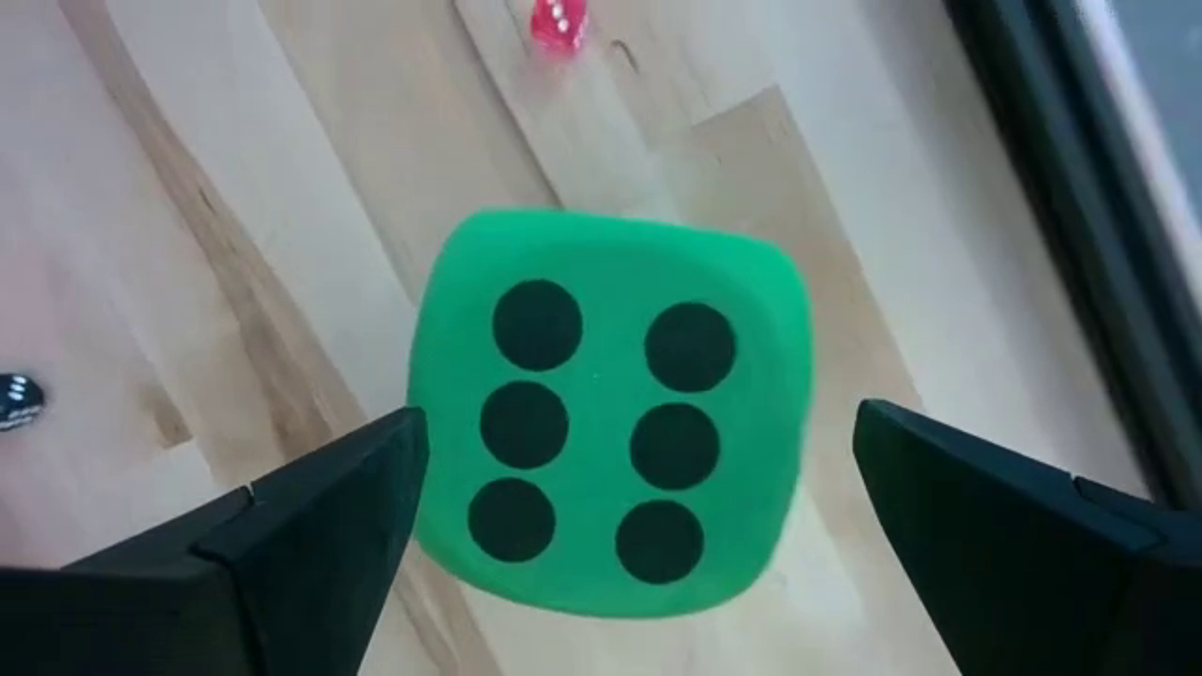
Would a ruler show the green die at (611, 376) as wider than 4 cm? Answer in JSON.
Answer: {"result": true}
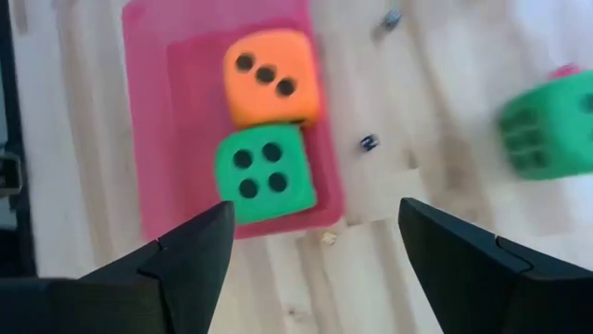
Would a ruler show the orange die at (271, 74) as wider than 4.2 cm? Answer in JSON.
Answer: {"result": true}
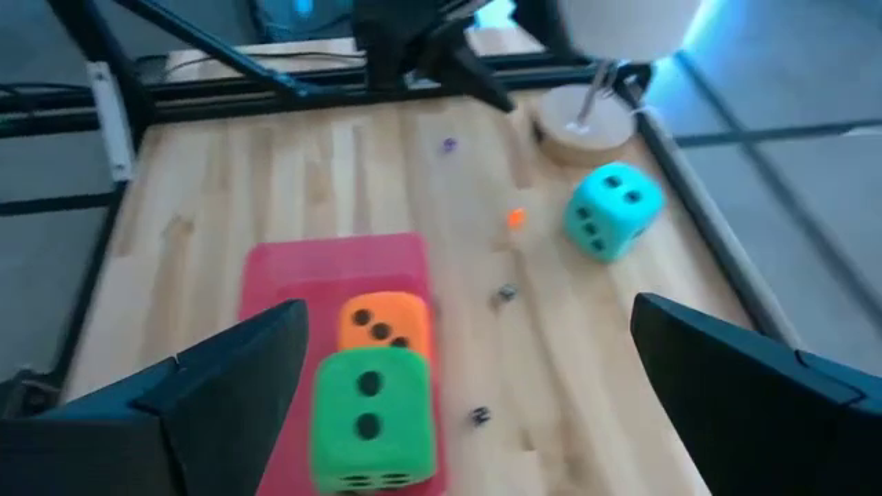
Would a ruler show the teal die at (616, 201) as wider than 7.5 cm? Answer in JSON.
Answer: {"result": true}
